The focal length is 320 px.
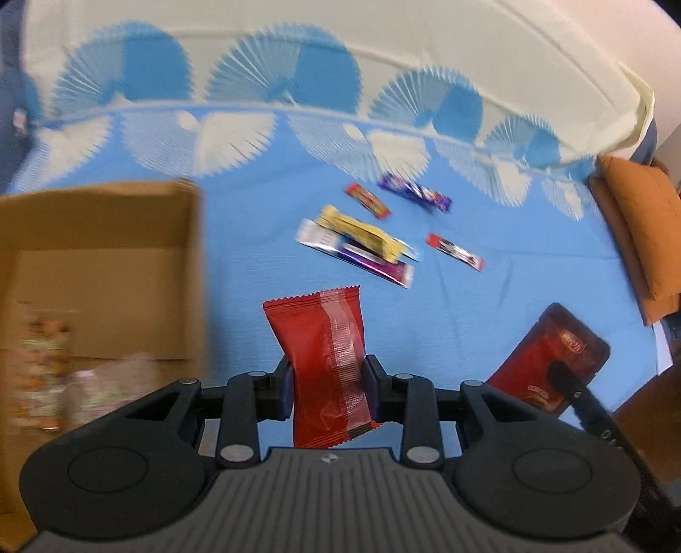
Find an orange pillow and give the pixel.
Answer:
[639,230]

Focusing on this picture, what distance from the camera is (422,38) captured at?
0.423m

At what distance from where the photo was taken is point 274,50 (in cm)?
40.5

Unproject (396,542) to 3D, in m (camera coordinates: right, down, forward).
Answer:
(0.010, 0.041, 0.037)

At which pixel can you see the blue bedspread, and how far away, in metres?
[256,264], 0.378 metres

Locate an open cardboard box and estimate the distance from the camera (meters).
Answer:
(107, 238), 0.288 meters

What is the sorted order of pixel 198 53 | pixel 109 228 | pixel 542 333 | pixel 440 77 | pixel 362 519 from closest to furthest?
pixel 362 519 → pixel 542 333 → pixel 109 228 → pixel 198 53 → pixel 440 77

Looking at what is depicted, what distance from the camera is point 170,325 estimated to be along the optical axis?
11.48 inches

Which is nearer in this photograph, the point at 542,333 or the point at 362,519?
the point at 362,519

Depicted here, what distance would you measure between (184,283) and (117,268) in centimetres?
8.7

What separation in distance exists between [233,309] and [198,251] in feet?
0.412

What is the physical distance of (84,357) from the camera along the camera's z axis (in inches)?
9.69

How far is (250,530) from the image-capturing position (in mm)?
39

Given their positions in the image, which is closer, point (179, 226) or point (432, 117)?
point (179, 226)

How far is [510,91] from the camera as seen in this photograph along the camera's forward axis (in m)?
0.520

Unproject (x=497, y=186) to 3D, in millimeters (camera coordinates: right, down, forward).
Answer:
(349, -206, 581)

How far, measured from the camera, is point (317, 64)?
443 millimetres

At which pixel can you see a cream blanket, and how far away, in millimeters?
(383, 43), 425 millimeters

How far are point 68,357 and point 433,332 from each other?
0.436 meters

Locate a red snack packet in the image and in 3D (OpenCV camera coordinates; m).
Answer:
[324,340], at (-0.004, 0.025, 0.138)

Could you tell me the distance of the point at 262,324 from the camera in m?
0.347

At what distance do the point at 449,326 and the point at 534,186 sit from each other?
50.9cm
